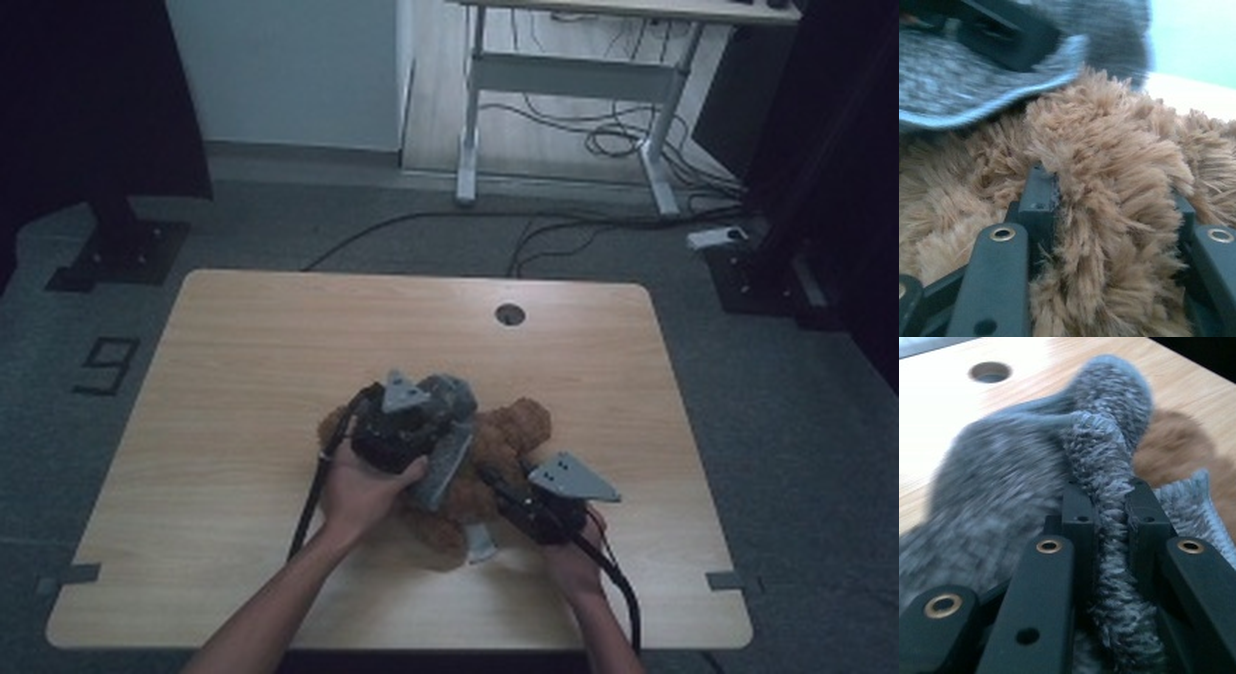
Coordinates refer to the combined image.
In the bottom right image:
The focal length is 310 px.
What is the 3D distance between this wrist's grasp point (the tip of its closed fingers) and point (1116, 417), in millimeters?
34

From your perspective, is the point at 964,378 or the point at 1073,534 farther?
the point at 964,378

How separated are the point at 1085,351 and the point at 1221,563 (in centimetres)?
43.0

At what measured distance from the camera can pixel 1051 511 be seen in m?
0.105

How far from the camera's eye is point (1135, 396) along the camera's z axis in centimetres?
12.4

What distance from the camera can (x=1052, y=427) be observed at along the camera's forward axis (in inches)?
4.69

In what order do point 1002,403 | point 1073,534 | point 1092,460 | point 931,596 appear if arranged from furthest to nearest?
point 1002,403 → point 1092,460 → point 1073,534 → point 931,596

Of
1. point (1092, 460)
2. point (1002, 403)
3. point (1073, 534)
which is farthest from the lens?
point (1002, 403)

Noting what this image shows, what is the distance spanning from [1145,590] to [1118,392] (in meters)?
0.078

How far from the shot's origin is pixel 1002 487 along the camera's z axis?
112 mm

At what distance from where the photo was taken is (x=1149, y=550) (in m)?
0.083

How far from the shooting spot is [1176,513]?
0.359 feet

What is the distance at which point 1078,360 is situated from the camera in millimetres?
414

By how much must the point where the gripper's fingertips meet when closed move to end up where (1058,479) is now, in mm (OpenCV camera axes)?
(-13, -5, 4)

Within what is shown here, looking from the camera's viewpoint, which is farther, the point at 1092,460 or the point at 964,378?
the point at 964,378

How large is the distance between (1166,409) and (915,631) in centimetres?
35.9

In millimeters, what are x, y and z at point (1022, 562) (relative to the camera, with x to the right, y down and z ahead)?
(-10, 13, 71)

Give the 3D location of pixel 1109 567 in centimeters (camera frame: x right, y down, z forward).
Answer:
(1.2, 1.8, 8.9)

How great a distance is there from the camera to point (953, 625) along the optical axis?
5.6cm

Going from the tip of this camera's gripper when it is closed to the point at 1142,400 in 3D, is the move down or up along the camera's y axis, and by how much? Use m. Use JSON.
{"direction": "up", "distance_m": 0.039}

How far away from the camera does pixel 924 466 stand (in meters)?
0.279

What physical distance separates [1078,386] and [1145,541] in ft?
0.236

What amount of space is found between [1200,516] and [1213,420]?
0.949ft

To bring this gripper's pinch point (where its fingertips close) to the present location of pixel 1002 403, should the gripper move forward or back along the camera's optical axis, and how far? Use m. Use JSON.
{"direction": "forward", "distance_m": 0.236}

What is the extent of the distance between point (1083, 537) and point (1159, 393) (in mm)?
345

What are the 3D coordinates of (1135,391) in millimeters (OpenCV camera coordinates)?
(28, -47, 124)

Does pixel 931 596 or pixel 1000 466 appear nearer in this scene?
pixel 931 596
